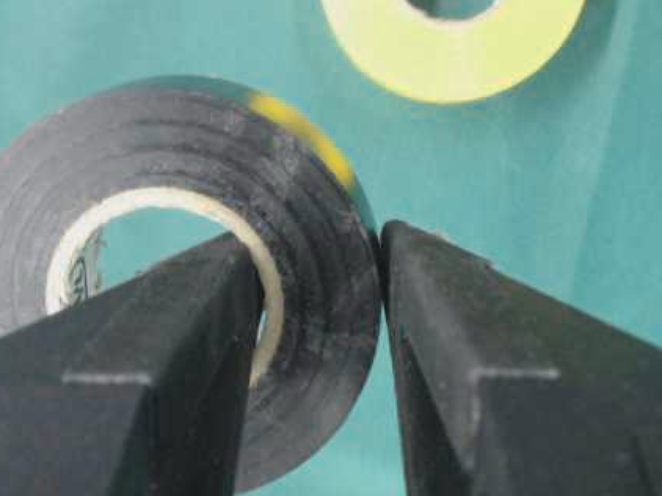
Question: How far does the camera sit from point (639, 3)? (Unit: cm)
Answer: ~27.8 cm

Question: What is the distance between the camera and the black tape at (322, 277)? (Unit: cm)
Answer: ~14.5 cm

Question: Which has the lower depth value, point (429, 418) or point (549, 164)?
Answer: point (429, 418)

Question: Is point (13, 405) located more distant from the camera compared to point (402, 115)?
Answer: no

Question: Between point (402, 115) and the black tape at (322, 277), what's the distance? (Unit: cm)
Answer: ~15.0 cm

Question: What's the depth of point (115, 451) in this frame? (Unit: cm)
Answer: ~8.3 cm

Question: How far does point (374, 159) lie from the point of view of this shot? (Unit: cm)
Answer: ~28.9 cm

